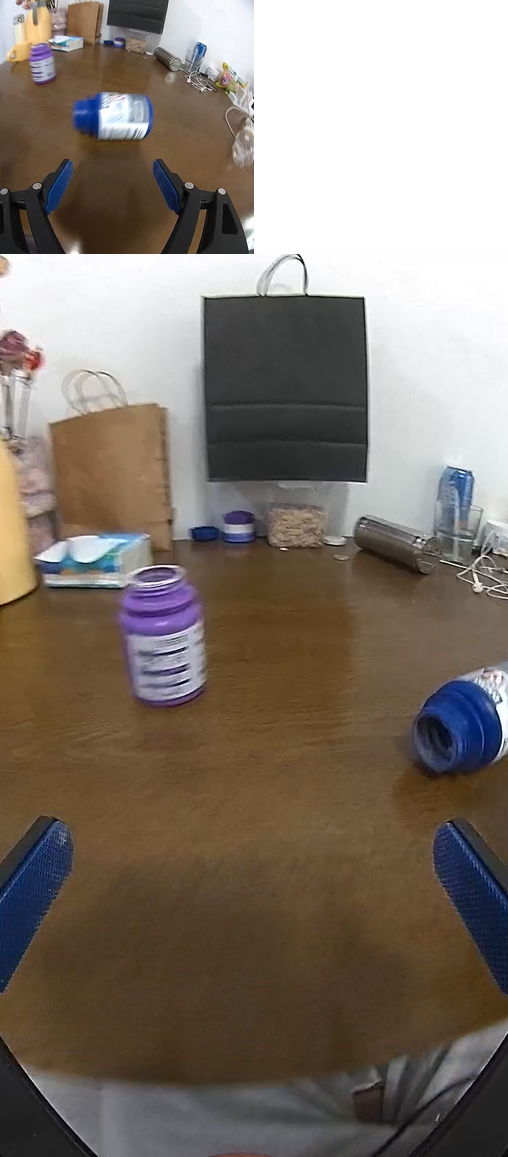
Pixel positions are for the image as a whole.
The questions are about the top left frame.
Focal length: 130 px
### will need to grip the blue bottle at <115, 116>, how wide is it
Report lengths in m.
approx. 0.06 metres

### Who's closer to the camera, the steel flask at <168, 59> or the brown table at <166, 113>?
the brown table

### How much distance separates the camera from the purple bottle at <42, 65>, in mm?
approx. 236 millimetres

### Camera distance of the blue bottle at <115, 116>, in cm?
approx. 15 centimetres

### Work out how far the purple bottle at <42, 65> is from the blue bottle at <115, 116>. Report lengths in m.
approx. 0.23 metres

